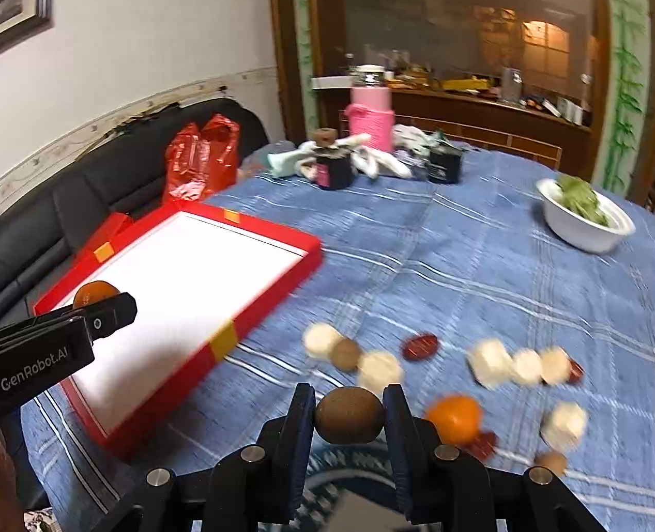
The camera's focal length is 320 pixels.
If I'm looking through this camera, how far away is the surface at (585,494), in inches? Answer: 4.3 inches
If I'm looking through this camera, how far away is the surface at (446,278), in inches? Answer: 11.2 inches
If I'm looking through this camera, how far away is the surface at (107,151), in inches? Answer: 38.9 inches
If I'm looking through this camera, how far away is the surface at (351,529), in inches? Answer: 5.0 inches
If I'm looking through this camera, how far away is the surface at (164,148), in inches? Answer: 45.3 inches
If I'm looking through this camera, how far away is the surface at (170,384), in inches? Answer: 7.5 inches
